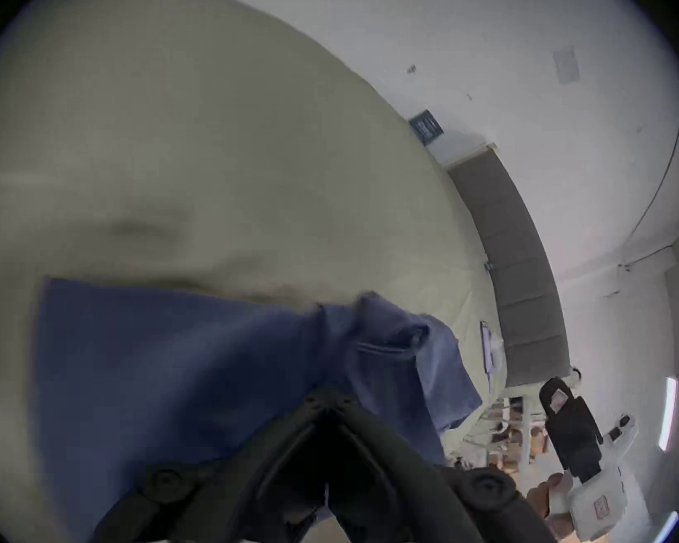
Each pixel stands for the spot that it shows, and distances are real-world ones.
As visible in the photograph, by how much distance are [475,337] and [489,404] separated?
9.79 inches

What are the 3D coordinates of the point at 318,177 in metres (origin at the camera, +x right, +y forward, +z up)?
(-0.022, 0.241, 0.102)

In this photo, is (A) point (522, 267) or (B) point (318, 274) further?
(A) point (522, 267)

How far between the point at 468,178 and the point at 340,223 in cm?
112.7

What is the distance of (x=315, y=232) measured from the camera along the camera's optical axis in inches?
8.29

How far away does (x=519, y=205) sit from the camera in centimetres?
83.3

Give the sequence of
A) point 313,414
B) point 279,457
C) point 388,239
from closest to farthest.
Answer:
point 279,457 → point 313,414 → point 388,239

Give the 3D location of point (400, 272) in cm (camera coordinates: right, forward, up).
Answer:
(8.3, 30.9, -0.1)

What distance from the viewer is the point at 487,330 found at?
2.159ft

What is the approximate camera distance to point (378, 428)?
0.068 meters

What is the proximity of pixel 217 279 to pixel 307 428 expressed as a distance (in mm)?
102

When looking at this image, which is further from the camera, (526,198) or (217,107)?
(526,198)

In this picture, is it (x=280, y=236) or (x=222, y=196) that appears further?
(x=280, y=236)

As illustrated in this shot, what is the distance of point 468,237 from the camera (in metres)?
0.784

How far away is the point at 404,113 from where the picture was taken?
36.16 inches

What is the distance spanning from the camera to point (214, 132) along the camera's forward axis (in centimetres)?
15.9

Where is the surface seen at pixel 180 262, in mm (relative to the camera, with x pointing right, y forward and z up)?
(-92, 116, 7)

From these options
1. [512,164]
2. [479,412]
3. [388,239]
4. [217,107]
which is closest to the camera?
[217,107]

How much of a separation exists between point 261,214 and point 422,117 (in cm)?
113.4

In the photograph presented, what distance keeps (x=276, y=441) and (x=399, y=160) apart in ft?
1.849

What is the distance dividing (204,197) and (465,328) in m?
0.552

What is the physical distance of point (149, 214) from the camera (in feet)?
0.352

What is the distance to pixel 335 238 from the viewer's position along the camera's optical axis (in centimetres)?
22.8
